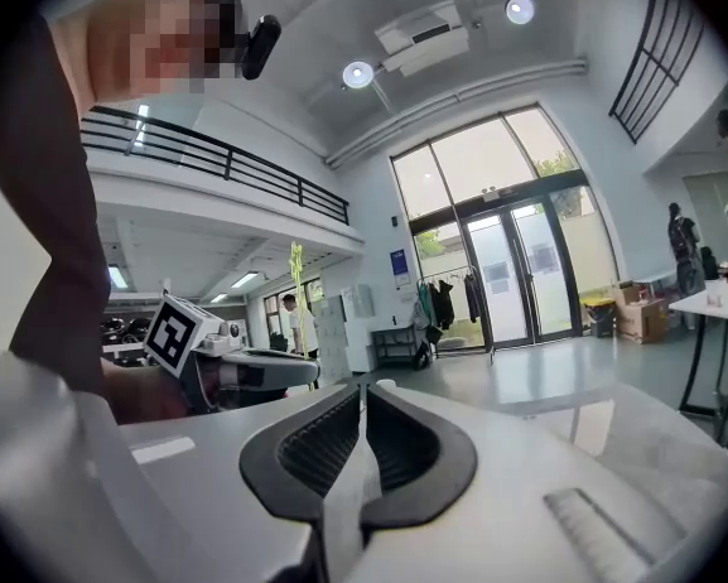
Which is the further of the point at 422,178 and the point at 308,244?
the point at 422,178

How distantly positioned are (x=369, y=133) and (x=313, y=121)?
1.41m

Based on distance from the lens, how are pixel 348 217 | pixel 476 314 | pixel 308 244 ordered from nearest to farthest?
pixel 476 314 → pixel 308 244 → pixel 348 217

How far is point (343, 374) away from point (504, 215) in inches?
164.19

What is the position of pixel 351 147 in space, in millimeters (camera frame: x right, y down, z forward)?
(-274, -3114, 3522)

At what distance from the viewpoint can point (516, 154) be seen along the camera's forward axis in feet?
7.95

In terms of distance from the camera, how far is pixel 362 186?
3856 mm

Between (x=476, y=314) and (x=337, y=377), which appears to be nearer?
(x=476, y=314)

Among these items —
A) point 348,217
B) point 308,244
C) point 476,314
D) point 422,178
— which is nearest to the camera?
point 476,314

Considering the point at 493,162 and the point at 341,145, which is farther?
the point at 341,145

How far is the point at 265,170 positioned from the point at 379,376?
12.260 ft

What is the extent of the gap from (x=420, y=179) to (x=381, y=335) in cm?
317.7

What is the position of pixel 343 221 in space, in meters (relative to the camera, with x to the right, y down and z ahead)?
(-0.430, -1.491, 3.899)

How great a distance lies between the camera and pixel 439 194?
324.7cm

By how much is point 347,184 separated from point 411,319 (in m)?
3.31

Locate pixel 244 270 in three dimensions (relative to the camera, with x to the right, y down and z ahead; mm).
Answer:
(-2457, -426, 3522)

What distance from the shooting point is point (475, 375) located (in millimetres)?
2160

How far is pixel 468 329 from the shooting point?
306.1 cm

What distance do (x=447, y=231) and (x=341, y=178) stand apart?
2.79 m

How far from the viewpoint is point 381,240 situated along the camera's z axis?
3.64 m

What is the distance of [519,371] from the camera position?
6.116ft

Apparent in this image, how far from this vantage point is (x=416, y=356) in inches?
117.09

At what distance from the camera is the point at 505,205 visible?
2.61 meters
